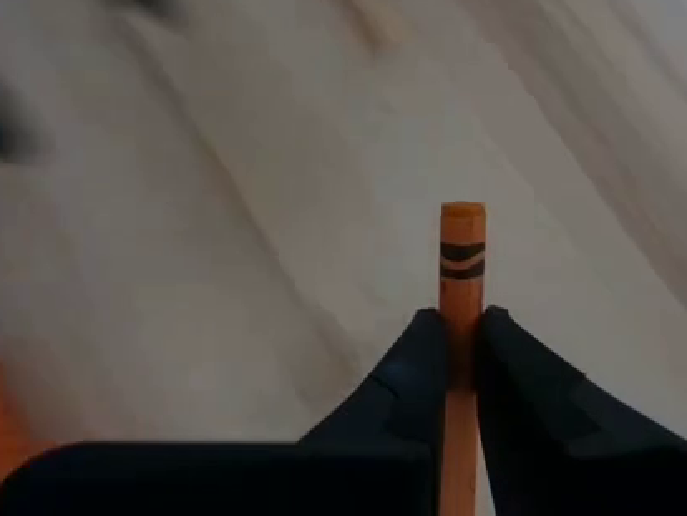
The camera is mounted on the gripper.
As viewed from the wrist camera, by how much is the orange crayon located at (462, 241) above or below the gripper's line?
0.8 inches up in the tool frame.

